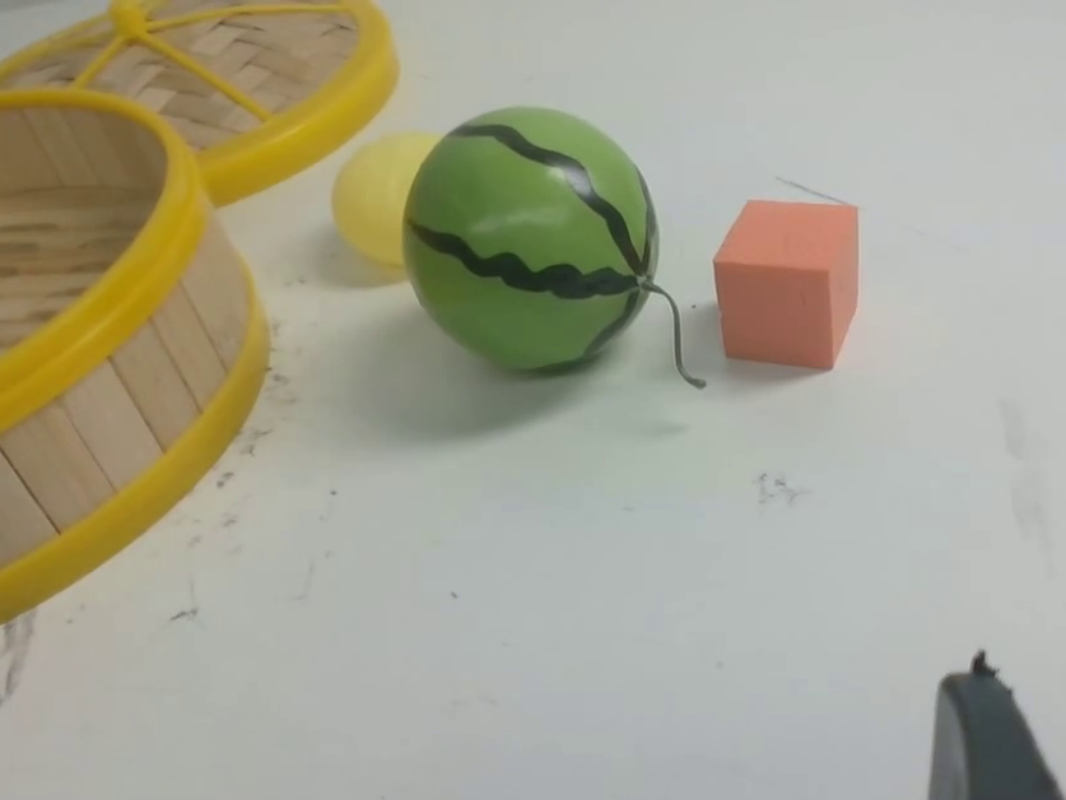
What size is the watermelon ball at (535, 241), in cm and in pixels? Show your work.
True size ≈ 7.4 cm
Endpoints: (439, 142), (620, 330)
Apparent size = sqrt((620 - 439)^2 + (330 - 142)^2) = 261 px
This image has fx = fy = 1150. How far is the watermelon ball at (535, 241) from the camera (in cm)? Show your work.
Distance from the camera = focal length * true size / apparent size = 1150 * 7.4 / 261 = 32.6 cm
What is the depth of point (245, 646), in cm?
30.2
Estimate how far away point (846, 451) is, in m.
0.32
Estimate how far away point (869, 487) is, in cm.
30.9
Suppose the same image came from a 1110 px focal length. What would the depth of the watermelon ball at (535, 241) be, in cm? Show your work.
Distance from the camera = focal length * true size / apparent size = 1110 * 7.4 / 261 = 31.5 cm
